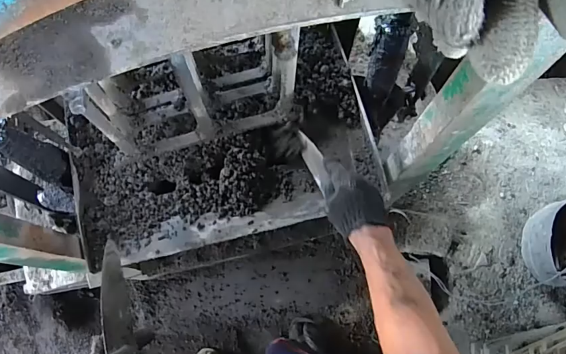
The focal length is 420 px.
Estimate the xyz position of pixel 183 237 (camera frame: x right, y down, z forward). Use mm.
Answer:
(-178, 107, 720)

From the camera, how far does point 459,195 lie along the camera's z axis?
138.9 cm

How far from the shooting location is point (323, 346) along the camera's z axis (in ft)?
3.980

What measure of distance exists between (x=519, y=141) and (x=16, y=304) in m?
2.016

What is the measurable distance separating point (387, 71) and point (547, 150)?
1086mm

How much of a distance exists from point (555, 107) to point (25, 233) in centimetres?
185.3

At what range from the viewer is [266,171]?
0.760m

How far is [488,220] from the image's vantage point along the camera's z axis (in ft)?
4.334

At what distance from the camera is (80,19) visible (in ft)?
1.072

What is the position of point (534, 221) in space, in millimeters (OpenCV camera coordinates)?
(846, 127, 1196)

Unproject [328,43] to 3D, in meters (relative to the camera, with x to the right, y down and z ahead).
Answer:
(0.091, -0.263, 0.784)

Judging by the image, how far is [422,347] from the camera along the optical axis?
0.421 metres

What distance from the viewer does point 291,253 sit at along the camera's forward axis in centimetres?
137.1

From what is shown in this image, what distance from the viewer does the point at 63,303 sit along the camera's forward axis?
1326mm

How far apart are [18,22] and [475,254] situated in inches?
54.53

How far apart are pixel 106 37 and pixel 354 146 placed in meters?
0.549

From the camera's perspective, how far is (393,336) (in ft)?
1.504
